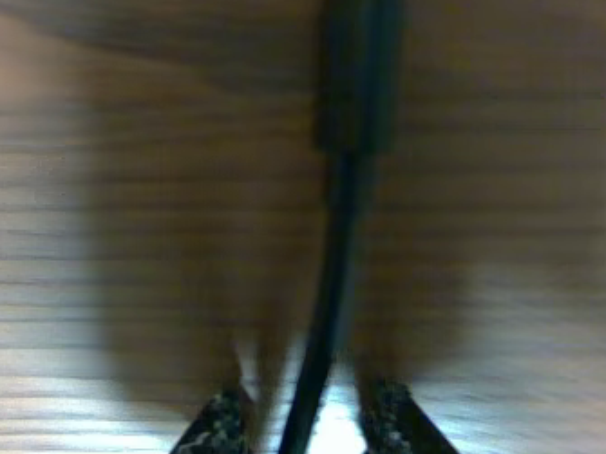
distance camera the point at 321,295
9.4 cm

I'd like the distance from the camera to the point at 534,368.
9.8 cm

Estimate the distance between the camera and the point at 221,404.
9.6 cm

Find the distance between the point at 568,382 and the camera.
9.9 cm

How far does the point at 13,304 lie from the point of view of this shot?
9.5 cm

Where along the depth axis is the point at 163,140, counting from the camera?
8.9 cm

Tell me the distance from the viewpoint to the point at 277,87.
8.7 cm

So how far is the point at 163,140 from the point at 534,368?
7.1 cm

